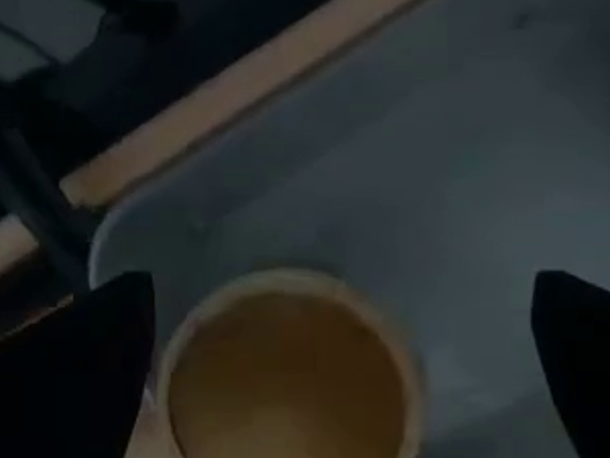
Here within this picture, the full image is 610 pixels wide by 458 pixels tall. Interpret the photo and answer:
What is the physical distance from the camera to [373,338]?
5.79 inches

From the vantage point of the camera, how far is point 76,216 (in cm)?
24.3

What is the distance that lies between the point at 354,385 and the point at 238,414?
0.027 m

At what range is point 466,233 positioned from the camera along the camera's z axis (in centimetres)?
25.5

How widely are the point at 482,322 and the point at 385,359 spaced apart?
0.120m

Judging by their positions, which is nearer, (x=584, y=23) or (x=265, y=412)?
(x=265, y=412)

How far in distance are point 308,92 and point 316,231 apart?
0.079 metres

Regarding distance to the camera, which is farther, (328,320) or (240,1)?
(240,1)

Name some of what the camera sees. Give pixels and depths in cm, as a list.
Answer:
- tan-topped jar (289, 399): 15.0 cm

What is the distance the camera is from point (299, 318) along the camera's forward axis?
0.489 ft

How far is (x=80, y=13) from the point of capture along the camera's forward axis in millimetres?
1145

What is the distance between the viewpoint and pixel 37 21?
115.3cm

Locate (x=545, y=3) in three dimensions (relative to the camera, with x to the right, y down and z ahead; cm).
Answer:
(8.5, -7.9, 22.8)

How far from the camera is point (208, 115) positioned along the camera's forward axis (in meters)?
0.251

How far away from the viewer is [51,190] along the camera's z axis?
241 mm

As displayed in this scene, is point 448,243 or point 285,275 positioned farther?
point 448,243

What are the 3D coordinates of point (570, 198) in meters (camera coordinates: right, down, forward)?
(0.100, -0.012, 0.251)

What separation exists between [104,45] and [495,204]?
51.8 centimetres
